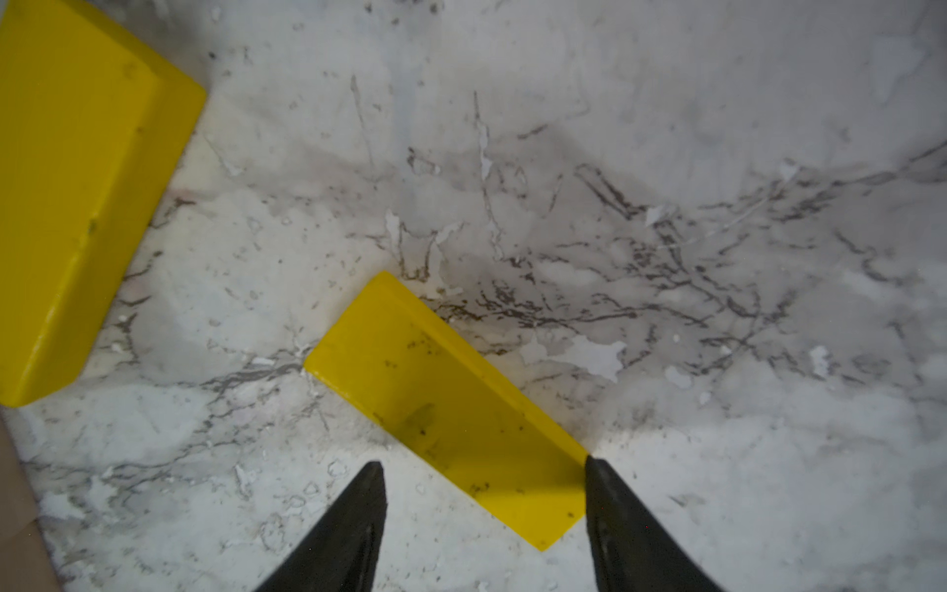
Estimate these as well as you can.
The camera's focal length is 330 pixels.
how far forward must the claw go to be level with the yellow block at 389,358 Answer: 0.7 centimetres
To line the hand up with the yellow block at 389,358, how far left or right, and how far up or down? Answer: 2.3 centimetres left, 3.6 centimetres up
